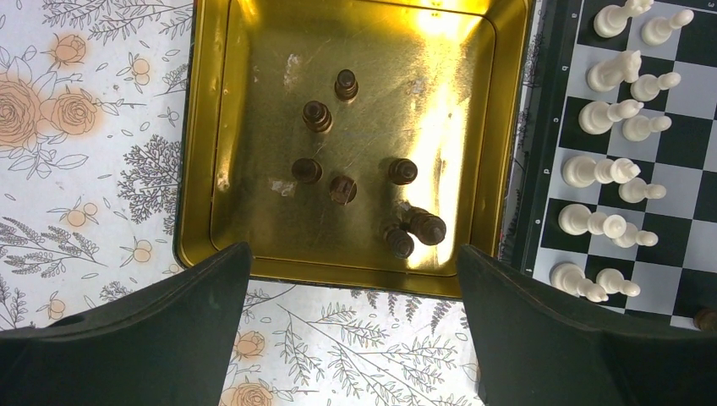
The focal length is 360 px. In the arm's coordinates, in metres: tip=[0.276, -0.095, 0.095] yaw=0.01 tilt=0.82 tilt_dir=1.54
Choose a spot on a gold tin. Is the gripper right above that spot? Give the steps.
Gold tin: at (429, 51)
Where the gripper would land: (350, 229)
Offset right in the picture ≈ 0.049 m
Offset up in the picture ≈ 0.113 m
Picture right, in the arm's axes = (cos(yaw), sin(yaw)) = (cos(0.01), sin(0.01)) = (1.000, 0.010)
Picture up, in the arm's axes = (-sin(yaw), cos(yaw)) = (-0.010, 1.000)
Move = offset right · picture right + offset up · picture up = 0.049 · (1.000, 0.010) + 0.113 · (-0.010, 1.000) = (0.048, 0.113) m
New position = tip + move = (0.276, -0.095) + (0.048, 0.113) = (0.324, 0.018) m
Distance to move = √(0.048² + 0.113²) = 0.123 m
Lined up (within 0.02 m)? 0.123 ≥ 0.02, so no
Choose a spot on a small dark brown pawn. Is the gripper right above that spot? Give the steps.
Small dark brown pawn: at (317, 114)
Where the gripper would land: (350, 229)
Offset right in the picture ≈ -0.018 m
Offset up in the picture ≈ 0.066 m
Picture right, in the arm's axes = (cos(yaw), sin(yaw)) = (cos(0.01), sin(0.01)) = (1.000, 0.010)
Picture up, in the arm's axes = (-sin(yaw), cos(yaw)) = (-0.010, 1.000)
Move = offset right · picture right + offset up · picture up = -0.018 · (1.000, 0.010) + 0.066 · (-0.010, 1.000) = (-0.019, 0.066) m
New position = tip + move = (0.276, -0.095) + (-0.019, 0.066) = (0.257, -0.029) m
Distance to move = √((-0.019)² + 0.066²) = 0.069 m
Lined up (within 0.02 m)? 0.069 ≥ 0.02, so no
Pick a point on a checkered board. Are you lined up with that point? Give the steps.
Checkered board: at (670, 268)
Where the gripper would land: (350, 229)
Offset right in the picture ≈ 0.204 m
Offset up in the picture ≈ -0.024 m
Picture right, in the arm's axes = (cos(yaw), sin(yaw)) = (cos(0.01), sin(0.01)) = (1.000, 0.010)
Picture up, in the arm's axes = (-sin(yaw), cos(yaw)) = (-0.010, 1.000)
Move = offset right · picture right + offset up · picture up = 0.204 · (1.000, 0.010) + (-0.024) · (-0.010, 1.000) = (0.204, -0.022) m
New position = tip + move = (0.276, -0.095) + (0.204, -0.022) = (0.480, -0.117) m
Distance to move = √(0.204² + (-0.022)²) = 0.205 m
Lined up (within 0.02 m)? 0.205 ≥ 0.02, so no
